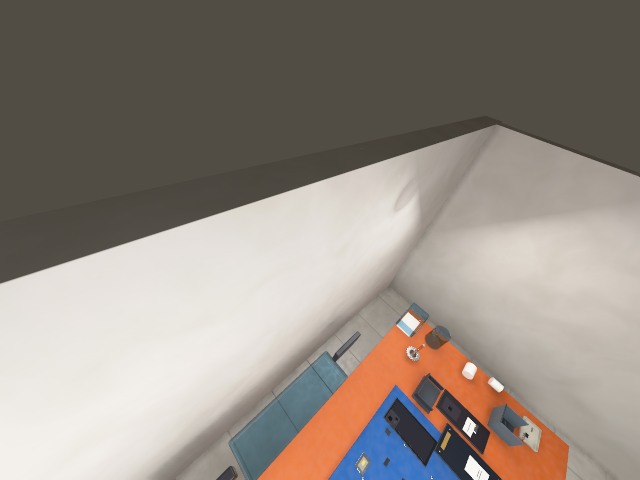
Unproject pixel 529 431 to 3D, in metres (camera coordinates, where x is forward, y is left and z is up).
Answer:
(1.705, -1.572, -1.437)

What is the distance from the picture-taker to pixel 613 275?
1693 mm

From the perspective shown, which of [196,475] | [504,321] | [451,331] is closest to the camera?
[196,475]

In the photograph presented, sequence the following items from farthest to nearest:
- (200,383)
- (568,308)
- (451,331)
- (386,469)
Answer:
(451,331) → (568,308) → (386,469) → (200,383)

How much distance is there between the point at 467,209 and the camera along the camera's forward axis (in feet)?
7.346

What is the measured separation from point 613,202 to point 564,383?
1.807m

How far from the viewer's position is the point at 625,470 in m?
2.114

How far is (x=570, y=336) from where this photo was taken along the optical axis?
2.027 m

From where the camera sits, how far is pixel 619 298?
67.56 inches

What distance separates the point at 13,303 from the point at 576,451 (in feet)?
13.771

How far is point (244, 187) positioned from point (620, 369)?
10.461 ft

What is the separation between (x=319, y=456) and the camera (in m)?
1.408

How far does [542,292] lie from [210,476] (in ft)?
10.431

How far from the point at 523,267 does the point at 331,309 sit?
1.816 metres

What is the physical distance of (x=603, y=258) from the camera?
169.7 centimetres

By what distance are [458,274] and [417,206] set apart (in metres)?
1.346

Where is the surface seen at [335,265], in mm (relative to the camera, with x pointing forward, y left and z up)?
(1267, -86, -142)

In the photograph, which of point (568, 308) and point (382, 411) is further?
point (568, 308)

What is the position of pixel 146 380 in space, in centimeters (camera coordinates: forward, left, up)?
(71.8, 54.8, -44.4)

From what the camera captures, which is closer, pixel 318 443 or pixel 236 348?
pixel 236 348

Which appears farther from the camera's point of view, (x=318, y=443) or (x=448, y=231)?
(x=448, y=231)

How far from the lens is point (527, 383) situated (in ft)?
8.092

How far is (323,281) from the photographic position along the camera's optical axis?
129.4cm
